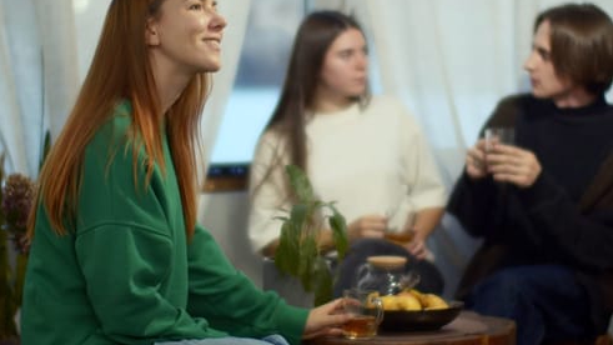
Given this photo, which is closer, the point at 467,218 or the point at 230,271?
the point at 230,271

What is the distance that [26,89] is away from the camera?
319cm

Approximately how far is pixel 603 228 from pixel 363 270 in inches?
27.9

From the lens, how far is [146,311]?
206cm

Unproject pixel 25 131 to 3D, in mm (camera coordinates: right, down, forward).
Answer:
(-734, -106, 3191)

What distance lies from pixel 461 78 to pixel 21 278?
5.36ft

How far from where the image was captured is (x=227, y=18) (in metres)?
3.45

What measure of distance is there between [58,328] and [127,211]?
0.25 m

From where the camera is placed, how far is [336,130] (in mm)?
3519

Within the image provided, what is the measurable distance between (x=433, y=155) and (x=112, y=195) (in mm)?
2037

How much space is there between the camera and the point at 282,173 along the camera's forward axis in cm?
341

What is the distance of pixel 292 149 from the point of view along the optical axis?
3.43 m

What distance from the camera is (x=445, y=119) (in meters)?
3.92

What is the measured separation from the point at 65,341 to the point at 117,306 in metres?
0.14

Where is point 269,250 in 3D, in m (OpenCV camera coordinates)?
(-0.10, 0.22, 3.40)

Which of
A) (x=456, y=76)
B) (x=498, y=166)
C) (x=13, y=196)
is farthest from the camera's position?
(x=456, y=76)

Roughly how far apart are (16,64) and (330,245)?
955 mm

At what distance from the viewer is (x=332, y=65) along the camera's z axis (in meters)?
3.50

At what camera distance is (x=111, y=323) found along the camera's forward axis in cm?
206

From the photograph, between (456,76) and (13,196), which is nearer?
(13,196)

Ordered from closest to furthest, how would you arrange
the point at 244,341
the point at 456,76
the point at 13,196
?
the point at 244,341, the point at 13,196, the point at 456,76

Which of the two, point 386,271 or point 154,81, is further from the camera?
point 386,271

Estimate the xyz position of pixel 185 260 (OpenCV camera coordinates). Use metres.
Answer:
(-0.22, 0.16, 2.24)
